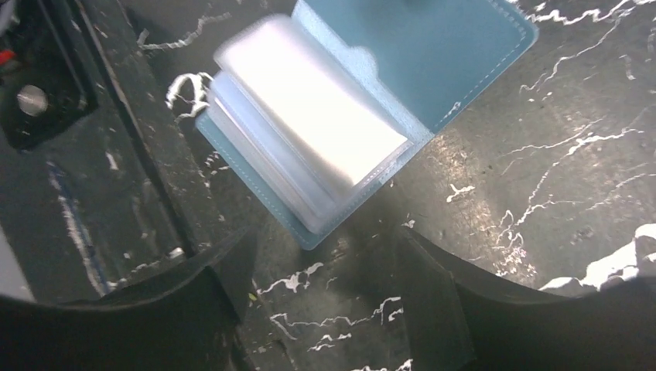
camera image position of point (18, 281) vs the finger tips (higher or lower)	Lower.
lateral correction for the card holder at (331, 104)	0.010 metres to the right.
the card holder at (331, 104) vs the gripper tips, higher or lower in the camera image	Higher.
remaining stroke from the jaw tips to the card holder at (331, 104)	0.062 metres.
